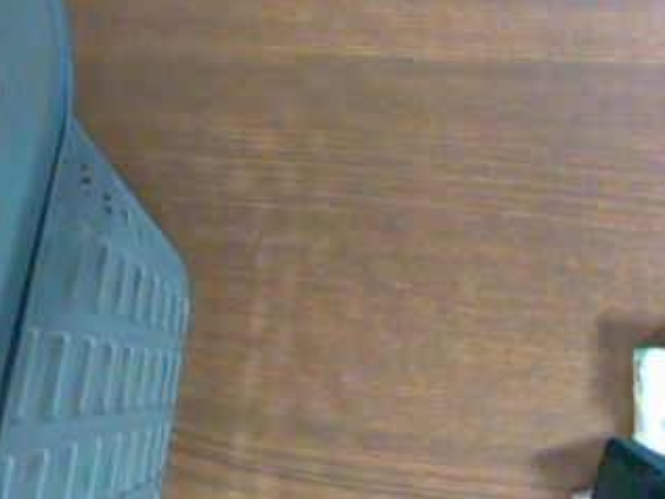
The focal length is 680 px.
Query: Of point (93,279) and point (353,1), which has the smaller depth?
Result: point (93,279)
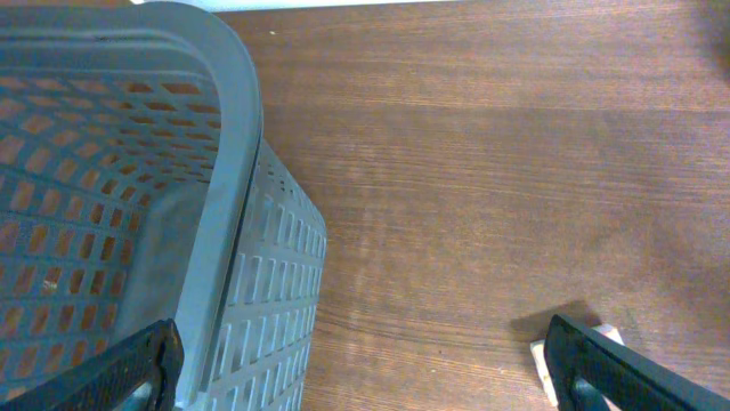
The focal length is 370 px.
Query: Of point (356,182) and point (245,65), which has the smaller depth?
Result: point (245,65)
